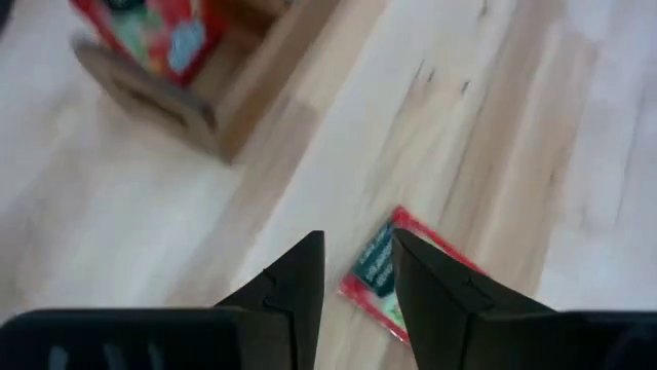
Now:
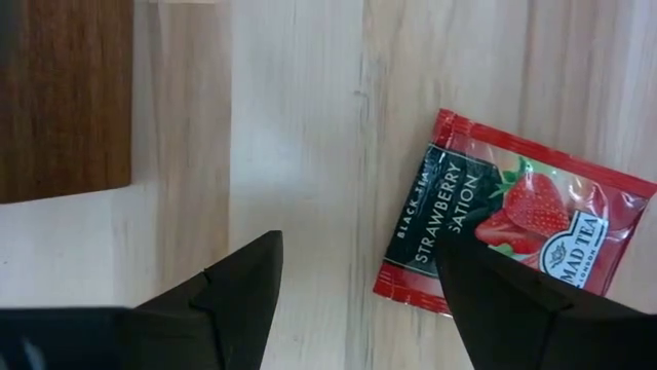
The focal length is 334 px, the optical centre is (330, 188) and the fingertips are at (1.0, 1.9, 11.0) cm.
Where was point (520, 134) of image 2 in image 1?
[435, 229]
